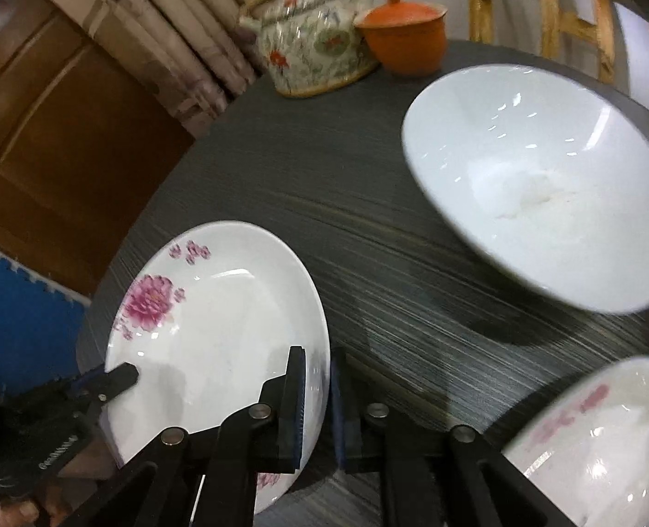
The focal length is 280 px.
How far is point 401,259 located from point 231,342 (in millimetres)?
113

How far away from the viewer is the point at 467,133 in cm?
13.6

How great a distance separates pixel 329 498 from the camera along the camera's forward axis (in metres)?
0.112

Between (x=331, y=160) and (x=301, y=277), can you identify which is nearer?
(x=301, y=277)

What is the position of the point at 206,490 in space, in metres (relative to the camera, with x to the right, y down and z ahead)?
(-0.025, 0.048, 0.042)

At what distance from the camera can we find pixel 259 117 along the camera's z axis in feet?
0.960

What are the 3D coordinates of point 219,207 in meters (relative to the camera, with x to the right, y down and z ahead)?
(-0.093, -0.052, 0.242)

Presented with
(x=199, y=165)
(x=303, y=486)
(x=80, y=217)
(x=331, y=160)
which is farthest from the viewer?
(x=80, y=217)

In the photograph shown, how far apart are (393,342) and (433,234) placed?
0.218 ft

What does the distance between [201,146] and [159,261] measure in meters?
0.200

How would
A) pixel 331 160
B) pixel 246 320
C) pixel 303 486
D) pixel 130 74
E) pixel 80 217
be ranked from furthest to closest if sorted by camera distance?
pixel 80 217
pixel 130 74
pixel 331 160
pixel 246 320
pixel 303 486

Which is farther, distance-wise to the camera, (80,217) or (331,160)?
(80,217)

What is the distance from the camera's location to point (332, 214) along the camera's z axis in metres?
0.190

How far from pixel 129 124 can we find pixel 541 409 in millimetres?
928

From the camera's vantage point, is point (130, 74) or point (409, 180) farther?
point (130, 74)

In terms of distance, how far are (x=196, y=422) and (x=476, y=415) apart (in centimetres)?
16.3

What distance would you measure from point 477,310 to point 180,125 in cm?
87.5

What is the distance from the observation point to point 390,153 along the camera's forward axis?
0.644 feet

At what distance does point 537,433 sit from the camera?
0.075m

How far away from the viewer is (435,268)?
0.488 ft

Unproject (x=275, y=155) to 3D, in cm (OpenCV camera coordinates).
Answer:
(-4.3, -9.9, 24.4)

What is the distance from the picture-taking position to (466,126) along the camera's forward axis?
13.5 cm

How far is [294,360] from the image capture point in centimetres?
10.6
